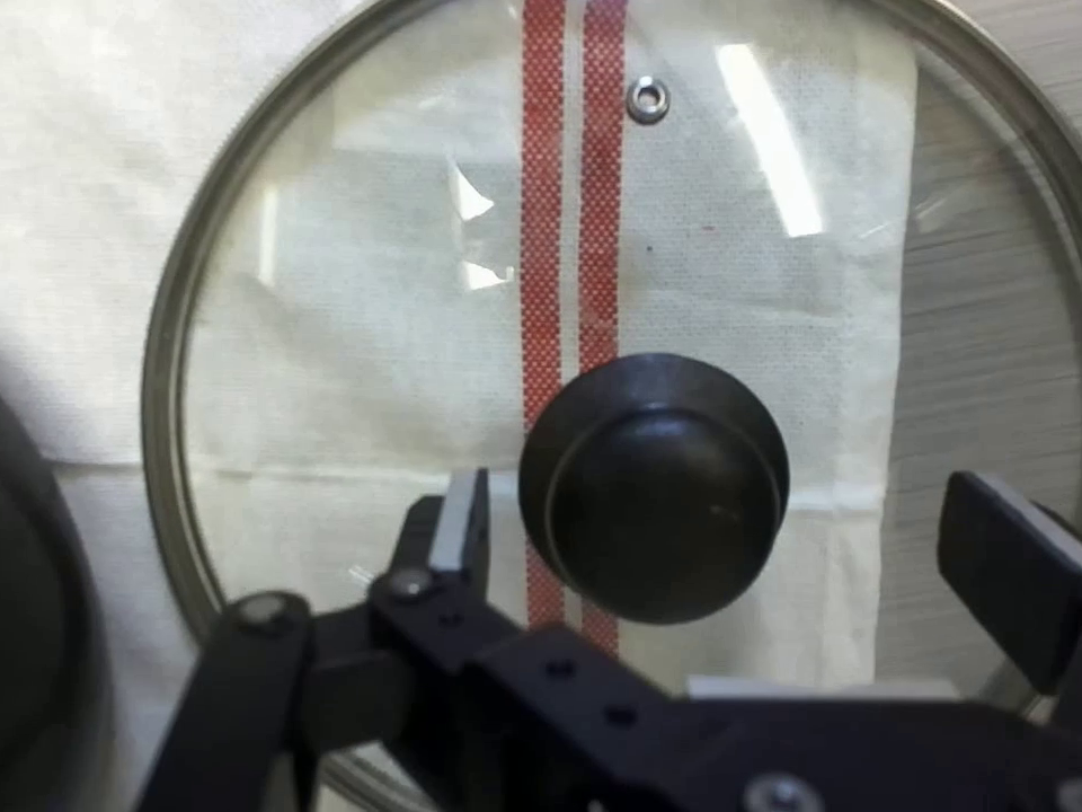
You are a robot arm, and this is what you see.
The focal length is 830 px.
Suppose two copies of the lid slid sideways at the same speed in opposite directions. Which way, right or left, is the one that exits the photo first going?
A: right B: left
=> A
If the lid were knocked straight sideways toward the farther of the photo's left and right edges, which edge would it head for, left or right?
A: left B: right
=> A
